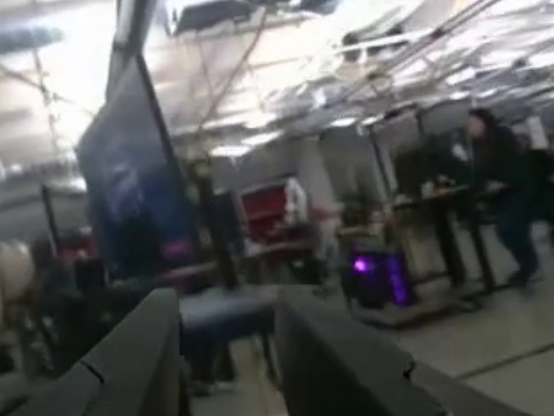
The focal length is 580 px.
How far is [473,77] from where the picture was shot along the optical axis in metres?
5.79

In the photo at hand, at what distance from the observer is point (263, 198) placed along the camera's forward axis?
5.21 metres

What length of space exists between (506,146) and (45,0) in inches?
143.42

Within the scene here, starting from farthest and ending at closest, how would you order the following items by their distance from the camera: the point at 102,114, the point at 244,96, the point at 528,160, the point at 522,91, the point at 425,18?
1. the point at 522,91
2. the point at 425,18
3. the point at 244,96
4. the point at 528,160
5. the point at 102,114

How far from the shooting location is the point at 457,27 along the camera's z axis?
5635 millimetres

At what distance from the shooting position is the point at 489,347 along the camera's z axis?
12.694ft

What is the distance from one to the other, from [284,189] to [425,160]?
1.18 meters

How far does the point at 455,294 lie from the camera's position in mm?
5019

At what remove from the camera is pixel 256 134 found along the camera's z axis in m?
5.23

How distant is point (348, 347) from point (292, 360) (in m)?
0.02

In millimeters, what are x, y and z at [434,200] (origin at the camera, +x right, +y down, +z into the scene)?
(1247, -66, 5010)

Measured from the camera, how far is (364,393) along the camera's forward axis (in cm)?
7.0

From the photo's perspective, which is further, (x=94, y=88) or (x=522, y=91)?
(x=522, y=91)

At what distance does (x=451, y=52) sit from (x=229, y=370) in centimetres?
358.7

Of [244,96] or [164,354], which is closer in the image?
[164,354]

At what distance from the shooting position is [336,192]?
5.39 meters

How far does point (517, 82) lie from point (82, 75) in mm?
4060

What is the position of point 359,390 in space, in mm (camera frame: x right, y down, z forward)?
(9, 22, 71)

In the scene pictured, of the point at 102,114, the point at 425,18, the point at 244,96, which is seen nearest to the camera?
the point at 102,114

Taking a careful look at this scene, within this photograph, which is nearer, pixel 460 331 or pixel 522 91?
pixel 460 331

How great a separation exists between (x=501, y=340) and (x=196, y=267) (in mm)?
3316

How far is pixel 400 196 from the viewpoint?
16.597 ft

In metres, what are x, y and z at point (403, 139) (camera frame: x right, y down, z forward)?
(1.110, -0.619, 5.495)
